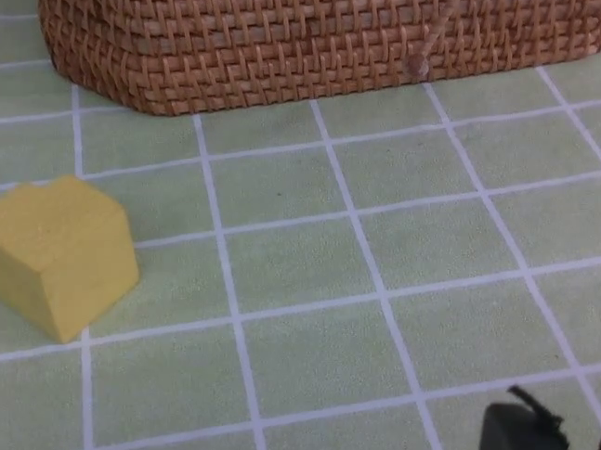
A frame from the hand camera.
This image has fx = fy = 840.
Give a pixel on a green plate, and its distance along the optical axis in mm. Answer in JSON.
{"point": null, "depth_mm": null}
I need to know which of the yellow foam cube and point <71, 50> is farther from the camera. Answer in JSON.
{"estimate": "point <71, 50>"}
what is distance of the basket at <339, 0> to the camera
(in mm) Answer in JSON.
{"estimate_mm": 316}
